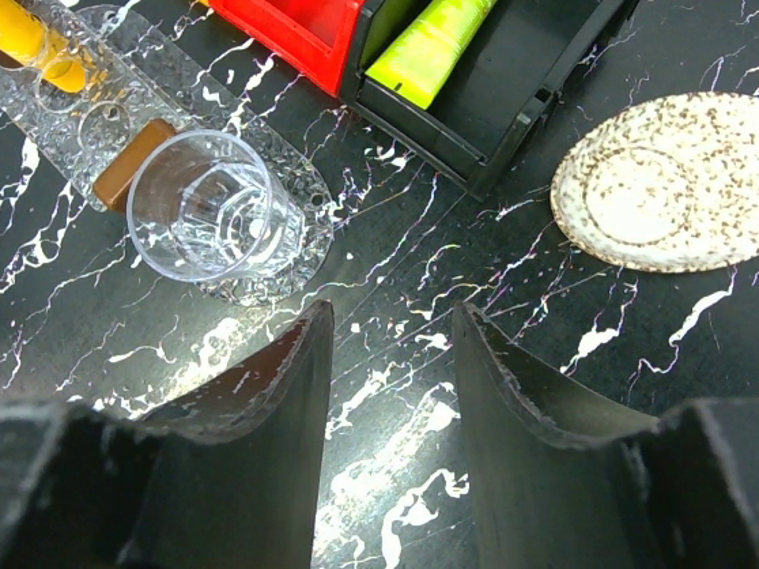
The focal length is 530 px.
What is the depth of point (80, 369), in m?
0.38
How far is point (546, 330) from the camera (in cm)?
34.4
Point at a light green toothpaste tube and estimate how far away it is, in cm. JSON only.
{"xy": [457, 11], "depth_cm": 33.8}
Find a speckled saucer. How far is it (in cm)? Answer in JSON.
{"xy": [688, 181], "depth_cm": 34.1}
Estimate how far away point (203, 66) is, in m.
0.40
